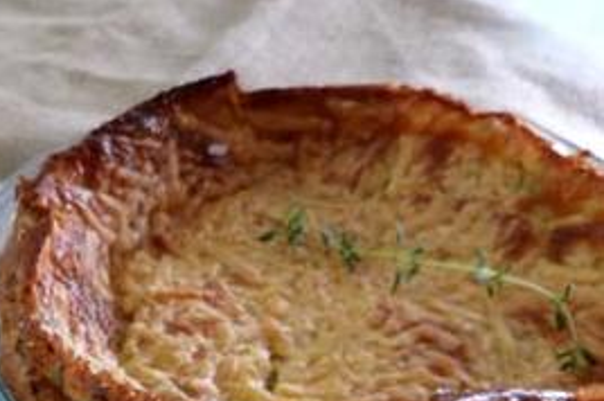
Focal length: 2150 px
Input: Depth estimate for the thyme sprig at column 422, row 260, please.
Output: roughly 66.7cm
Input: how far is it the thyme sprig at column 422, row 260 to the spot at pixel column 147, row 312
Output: roughly 9.1cm
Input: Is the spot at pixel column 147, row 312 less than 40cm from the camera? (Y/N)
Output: N
